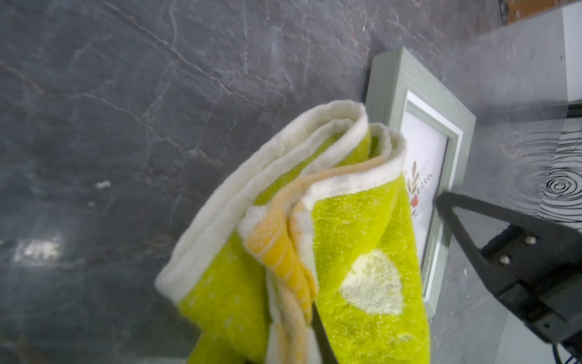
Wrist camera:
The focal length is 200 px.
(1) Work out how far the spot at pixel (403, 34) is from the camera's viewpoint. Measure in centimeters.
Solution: 15.1 centimeters
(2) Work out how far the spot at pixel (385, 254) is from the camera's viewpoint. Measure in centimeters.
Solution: 11.0 centimeters
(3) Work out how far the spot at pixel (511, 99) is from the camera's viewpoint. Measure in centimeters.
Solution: 29.5 centimeters
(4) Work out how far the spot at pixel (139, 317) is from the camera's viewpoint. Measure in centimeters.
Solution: 9.0 centimeters
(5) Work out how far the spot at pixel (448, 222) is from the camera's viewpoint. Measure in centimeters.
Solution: 18.9 centimeters
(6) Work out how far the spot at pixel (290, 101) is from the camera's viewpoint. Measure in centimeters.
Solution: 11.2 centimeters
